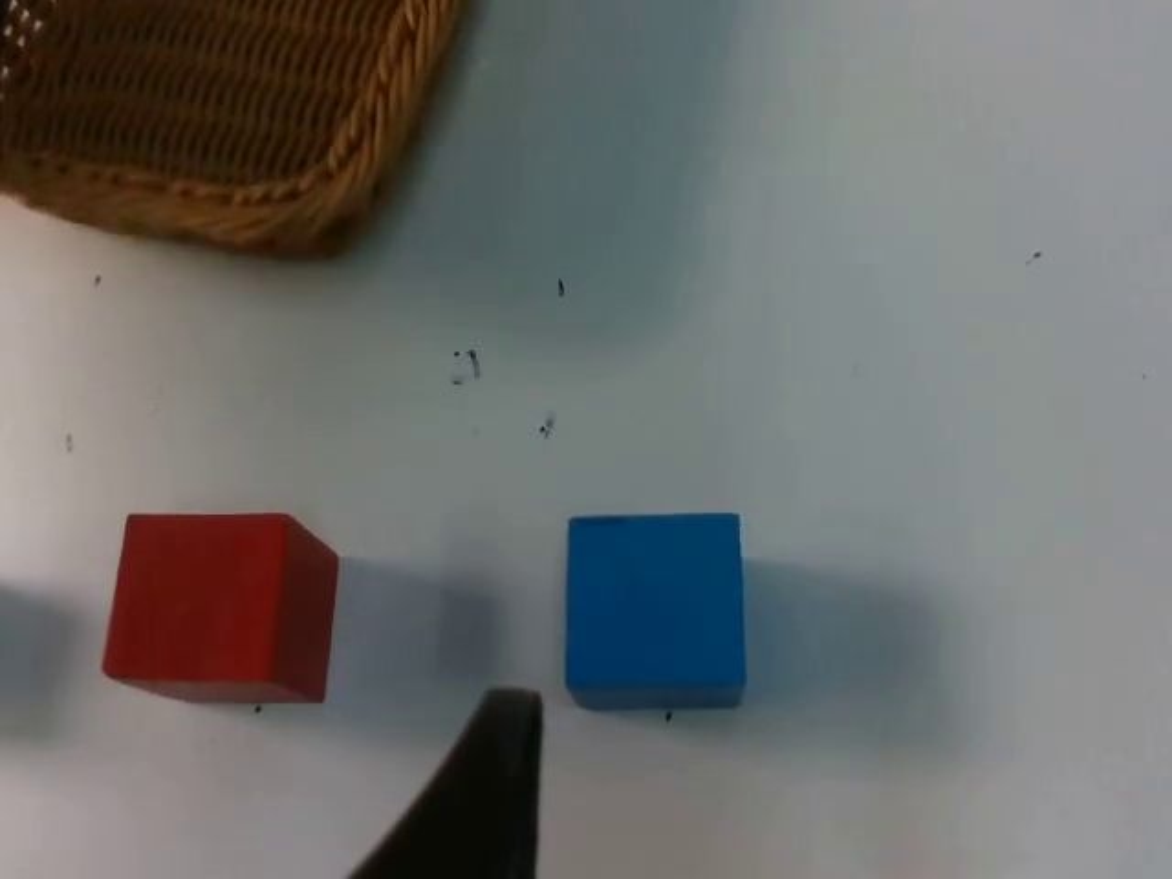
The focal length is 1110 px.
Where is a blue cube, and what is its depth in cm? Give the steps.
Position in the image: (652, 608)
Endpoints: (564, 613), (744, 613)
Apparent span = 744 - 564 = 180 px
Physical span: about 5.1 cm
Depth = focal length * physical span / apparent span = 1110 * 5.1 / 180 = 31.4 cm
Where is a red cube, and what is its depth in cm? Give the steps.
Position in the image: (218, 605)
Endpoints: (112, 607), (334, 607)
Apparent span = 334 - 112 = 222 px
Physical span: about 6.8 cm
Depth = focal length * physical span / apparent span = 1110 * 6.8 / 222 = 34.0 cm
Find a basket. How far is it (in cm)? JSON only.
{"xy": [218, 130], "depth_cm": 43.7}
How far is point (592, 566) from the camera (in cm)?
32.2
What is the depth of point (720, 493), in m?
0.378
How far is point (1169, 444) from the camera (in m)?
0.370
